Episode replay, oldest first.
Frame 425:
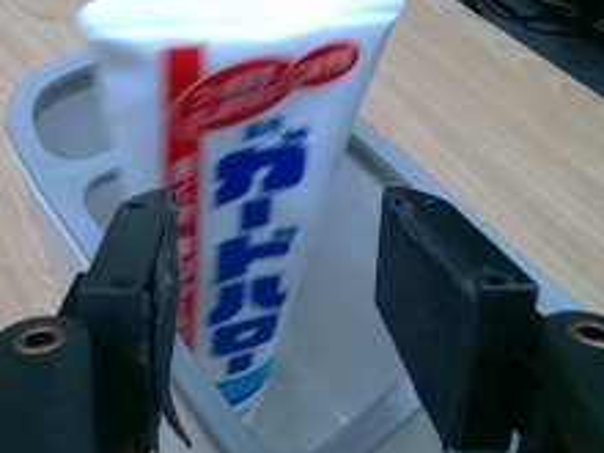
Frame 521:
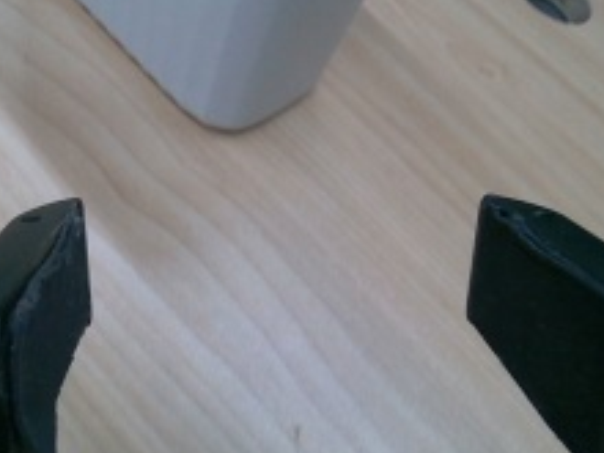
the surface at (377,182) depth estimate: 24 centimeters.
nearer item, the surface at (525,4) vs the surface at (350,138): The surface at (350,138).
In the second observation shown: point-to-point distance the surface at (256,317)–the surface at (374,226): 6 centimeters.
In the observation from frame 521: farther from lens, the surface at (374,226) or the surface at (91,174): The surface at (374,226).
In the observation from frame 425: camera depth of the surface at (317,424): 22 centimeters.
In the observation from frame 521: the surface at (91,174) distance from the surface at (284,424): 10 centimeters.
